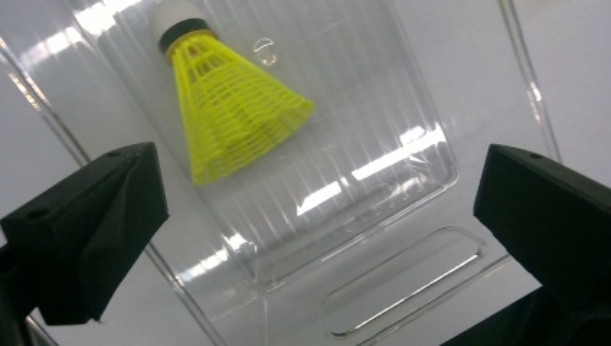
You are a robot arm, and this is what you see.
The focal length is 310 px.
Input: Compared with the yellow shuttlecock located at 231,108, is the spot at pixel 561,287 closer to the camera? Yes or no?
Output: Yes.
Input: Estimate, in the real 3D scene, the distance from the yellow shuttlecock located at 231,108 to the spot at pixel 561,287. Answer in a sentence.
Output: A string stretched from the yellow shuttlecock located at 231,108 to the spot at pixel 561,287 would measure 0.114 m.
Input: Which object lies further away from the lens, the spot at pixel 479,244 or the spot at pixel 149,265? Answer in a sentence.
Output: Of the spot at pixel 479,244 and the spot at pixel 149,265, the more remote from the camera is the spot at pixel 479,244.
